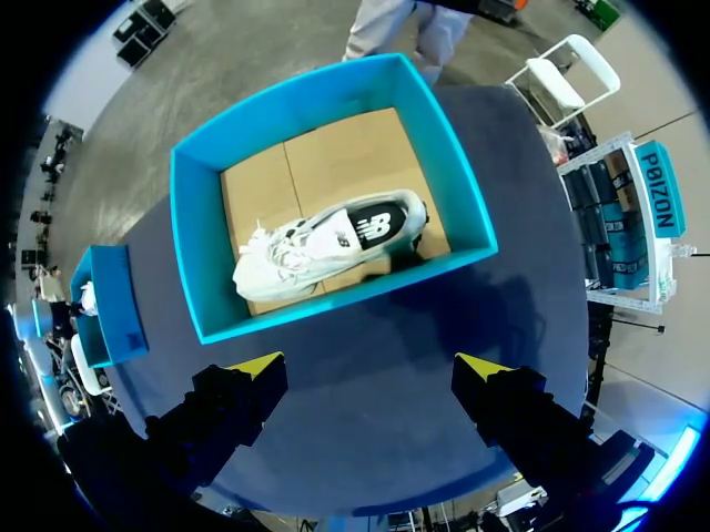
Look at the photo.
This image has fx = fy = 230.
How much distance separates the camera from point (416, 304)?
Around 14.3 in
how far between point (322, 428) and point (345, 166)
Around 19.0 in
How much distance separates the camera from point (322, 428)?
Around 14.8 in
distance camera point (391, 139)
Around 13.8 in
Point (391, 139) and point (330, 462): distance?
Around 25.8 in
